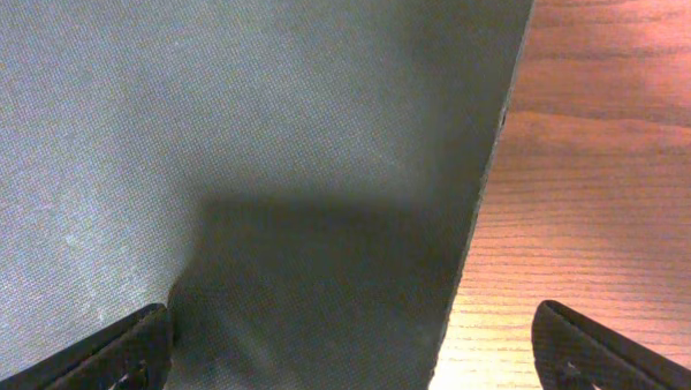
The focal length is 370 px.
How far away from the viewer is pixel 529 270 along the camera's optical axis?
17.4 centimetres

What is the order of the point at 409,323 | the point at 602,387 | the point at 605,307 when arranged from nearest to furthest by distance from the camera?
1. the point at 602,387
2. the point at 409,323
3. the point at 605,307

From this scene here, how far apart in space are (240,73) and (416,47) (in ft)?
0.168

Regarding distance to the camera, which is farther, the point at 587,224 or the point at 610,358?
the point at 587,224

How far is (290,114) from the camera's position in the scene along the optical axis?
10.4cm

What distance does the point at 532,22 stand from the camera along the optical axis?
0.183m

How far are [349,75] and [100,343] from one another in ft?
0.280

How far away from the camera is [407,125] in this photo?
97 mm

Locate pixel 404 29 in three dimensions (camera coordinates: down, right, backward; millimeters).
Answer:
(-45, 16, -101)

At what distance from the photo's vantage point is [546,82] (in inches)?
7.10

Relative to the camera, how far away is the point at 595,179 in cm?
17.5

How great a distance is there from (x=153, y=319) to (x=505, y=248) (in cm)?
14.9

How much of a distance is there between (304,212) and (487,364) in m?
0.128

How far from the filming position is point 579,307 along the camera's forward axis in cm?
17.1

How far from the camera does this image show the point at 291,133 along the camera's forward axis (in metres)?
0.103

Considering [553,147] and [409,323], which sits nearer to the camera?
[409,323]

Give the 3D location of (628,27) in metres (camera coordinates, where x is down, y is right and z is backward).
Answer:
(-0.082, 0.138, -0.180)

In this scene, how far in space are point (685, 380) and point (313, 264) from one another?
0.075 m

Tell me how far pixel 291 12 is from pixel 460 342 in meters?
0.154

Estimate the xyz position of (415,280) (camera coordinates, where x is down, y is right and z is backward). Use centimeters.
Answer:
(2.1, 1.7, -9.1)

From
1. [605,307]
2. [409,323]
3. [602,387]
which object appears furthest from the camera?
[605,307]

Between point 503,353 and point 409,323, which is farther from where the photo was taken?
point 503,353

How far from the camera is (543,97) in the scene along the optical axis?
18.0cm
